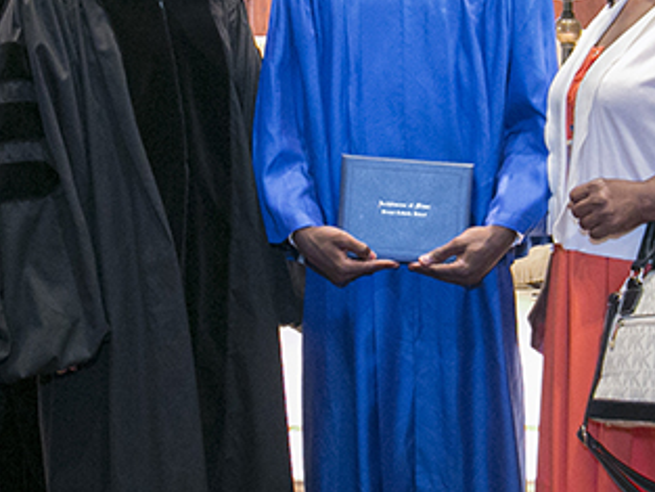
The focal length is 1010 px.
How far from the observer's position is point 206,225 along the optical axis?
2.20 m

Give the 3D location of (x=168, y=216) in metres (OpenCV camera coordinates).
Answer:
(-0.33, -0.06, 2.14)

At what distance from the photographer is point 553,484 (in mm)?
2001

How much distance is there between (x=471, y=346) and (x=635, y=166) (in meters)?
0.54

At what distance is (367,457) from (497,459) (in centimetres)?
27

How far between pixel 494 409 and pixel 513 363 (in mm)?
106

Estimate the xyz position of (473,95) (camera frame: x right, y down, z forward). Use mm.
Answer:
(312, -321, 2114)

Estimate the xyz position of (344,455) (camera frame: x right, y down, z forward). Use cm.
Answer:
(4, 44, 217)

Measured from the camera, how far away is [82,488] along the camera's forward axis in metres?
2.09

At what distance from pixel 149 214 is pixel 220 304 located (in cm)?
27

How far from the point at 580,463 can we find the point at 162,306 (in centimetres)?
88

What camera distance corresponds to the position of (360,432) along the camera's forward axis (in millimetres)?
2153

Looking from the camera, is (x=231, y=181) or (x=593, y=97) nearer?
(x=593, y=97)

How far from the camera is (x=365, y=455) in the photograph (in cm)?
215

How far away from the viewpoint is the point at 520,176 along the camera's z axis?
6.79ft

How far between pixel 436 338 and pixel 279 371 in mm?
357

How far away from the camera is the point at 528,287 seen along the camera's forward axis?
482 cm

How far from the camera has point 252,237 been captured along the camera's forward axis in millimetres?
2195

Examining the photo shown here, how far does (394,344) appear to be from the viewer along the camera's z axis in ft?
7.01

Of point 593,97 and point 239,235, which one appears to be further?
point 239,235
